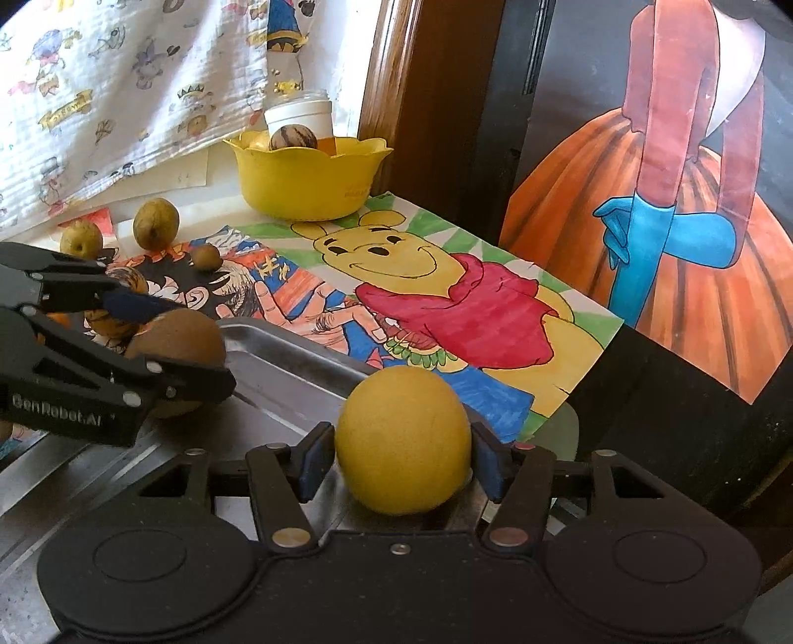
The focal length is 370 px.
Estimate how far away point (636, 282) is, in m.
0.522
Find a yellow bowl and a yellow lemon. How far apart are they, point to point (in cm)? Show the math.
Yellow bowl: pixel (296, 184), depth ≈ 36.3 cm
Yellow lemon: pixel (403, 432), depth ≈ 10.8 cm
Difference in the image plane ≈ 22.6 cm
Depth difference = 36.3 - 10.8 = 25.5 cm
Distance = sqrt(difference in the image plane^2 + depth difference^2) = sqrt(22.6^2 + 25.5^2) = 34.1 cm
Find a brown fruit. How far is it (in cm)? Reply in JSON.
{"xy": [155, 227], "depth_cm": 29.4}
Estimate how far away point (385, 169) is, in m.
0.505
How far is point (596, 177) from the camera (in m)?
0.502
